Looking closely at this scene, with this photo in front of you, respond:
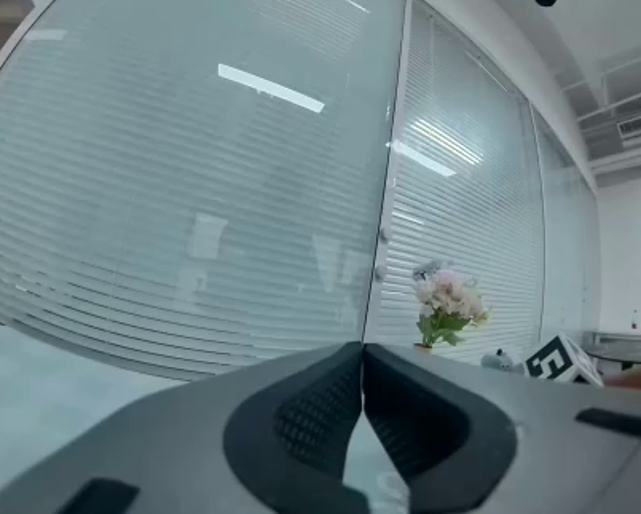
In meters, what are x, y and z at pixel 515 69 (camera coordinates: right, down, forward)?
(1.296, -1.265, 0.999)

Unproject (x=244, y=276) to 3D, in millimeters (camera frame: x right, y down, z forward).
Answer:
(-153, 41, 491)

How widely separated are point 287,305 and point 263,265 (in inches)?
3.88

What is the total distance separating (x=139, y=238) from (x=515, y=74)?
2.064 meters

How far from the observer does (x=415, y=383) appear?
7.4cm

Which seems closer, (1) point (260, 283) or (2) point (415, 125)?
(1) point (260, 283)

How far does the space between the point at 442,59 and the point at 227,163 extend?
975 millimetres

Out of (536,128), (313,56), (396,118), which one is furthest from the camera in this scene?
(536,128)

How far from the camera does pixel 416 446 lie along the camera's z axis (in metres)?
0.073

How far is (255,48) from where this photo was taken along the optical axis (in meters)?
0.473

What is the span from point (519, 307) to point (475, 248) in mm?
443

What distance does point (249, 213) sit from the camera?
491 mm

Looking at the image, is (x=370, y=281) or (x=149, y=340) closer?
(x=149, y=340)

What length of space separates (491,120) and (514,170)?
26.7cm

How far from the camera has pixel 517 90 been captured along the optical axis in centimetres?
96.4

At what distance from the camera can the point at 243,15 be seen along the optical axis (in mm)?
452

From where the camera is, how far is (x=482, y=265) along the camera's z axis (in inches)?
29.42

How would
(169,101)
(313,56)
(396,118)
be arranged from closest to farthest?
(169,101), (313,56), (396,118)

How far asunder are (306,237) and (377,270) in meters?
0.190

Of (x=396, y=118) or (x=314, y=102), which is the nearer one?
(x=314, y=102)

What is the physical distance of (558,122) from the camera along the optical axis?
48.75 inches

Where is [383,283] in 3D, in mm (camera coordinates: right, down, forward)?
(157, 69, 593)

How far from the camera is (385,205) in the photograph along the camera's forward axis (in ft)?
1.926
